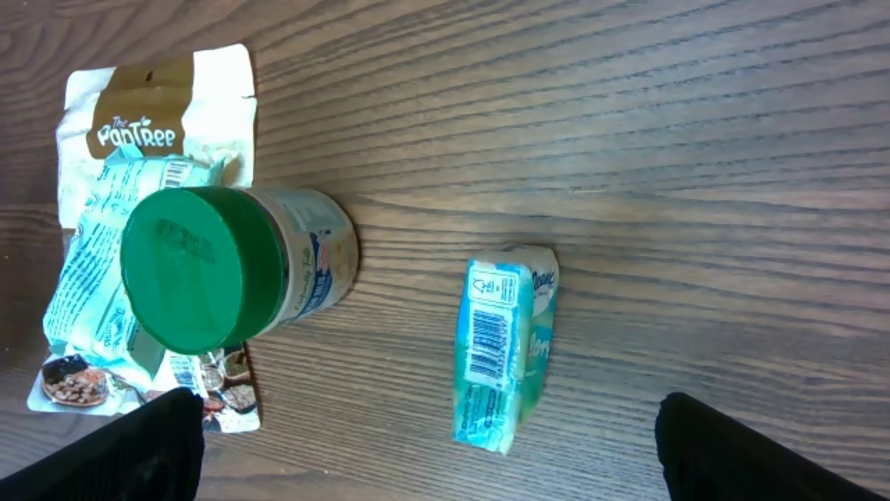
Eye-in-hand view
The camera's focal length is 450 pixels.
How far is the small teal pack near column 504, row 347 in front of your fingers, counting only the gripper's forward direction?
Answer:
In the pointing direction, the distance still to close between the jaws and the small teal pack near column 504, row 347 is 63 mm.
I need to line up with the small teal pack near column 504, row 347. How far sideways?
Answer:
For the fingers to line up with the small teal pack near column 504, row 347, the hand should shift 23 mm to the right.
